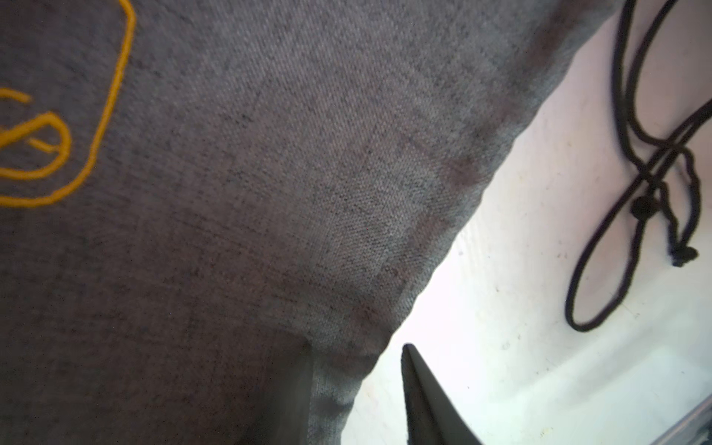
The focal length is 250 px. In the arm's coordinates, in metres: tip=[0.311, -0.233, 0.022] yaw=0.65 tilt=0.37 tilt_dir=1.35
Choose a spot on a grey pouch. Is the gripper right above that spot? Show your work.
Grey pouch: pixel (269, 172)
Where the gripper would land: (354, 352)
Offset right in the image ~ -0.026 m
Offset up in the image ~ 0.066 m
Image right, in the arm's axes = (cos(yaw), sin(yaw)) = (cos(0.65), sin(0.65)) = (0.796, 0.605)
Image up, in the arm's axes = (-sin(yaw), cos(yaw)) = (-0.605, 0.796)
Move = offset right * image right + offset up * image up = -0.026 * (0.796, 0.605) + 0.066 * (-0.605, 0.796) = (-0.061, 0.037) m
Goal = tip + move = (0.311, -0.233) + (-0.061, 0.037) = (0.250, -0.196) m
Length of the move = sqrt((-0.061)**2 + 0.037**2) = 0.071 m
Lined up (within 0.02 m)? 0.071 >= 0.02, so no
